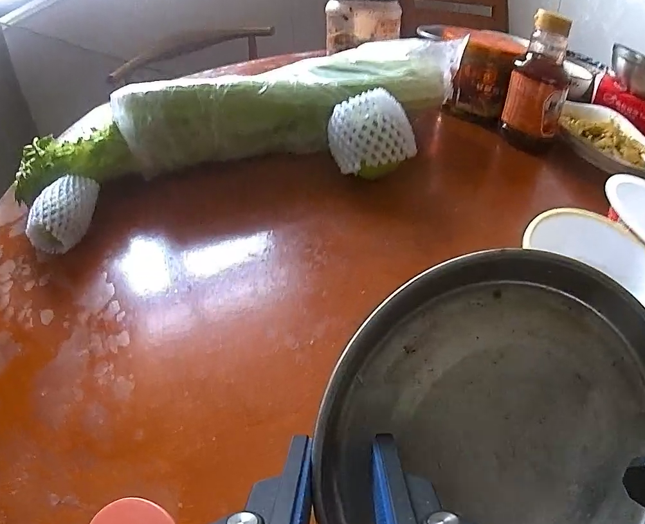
Operator: What's the camera depth reading for the point at x=305, y=499? (Unit: inches) Reply in plain English.
Robot: 3.4 in.
Operator: So how far is the point at x=350, y=273 from the point at x=154, y=317? (Unit: inches) Reply in plain English.
Robot: Just about 4.8 in.
Operator: The point at x=454, y=346 vs the point at x=184, y=271, which is nearer the lens? Reply in plain English.
Robot: The point at x=454, y=346 is the nearer one.
Operator: What distance separates the point at x=63, y=270 from the camera? (Unit: inches) Reply in plain English.
Robot: Its depth is about 10.2 in.
Operator: the depth at the point at x=350, y=273? (Unit: inches) Reply in plain English.
Robot: Maybe 9.4 in.
Operator: how far is the point at x=454, y=346 from the point at x=78, y=305 in real life
(Unit: inches) Reply in plain English.
Robot: That's roughly 9.3 in.
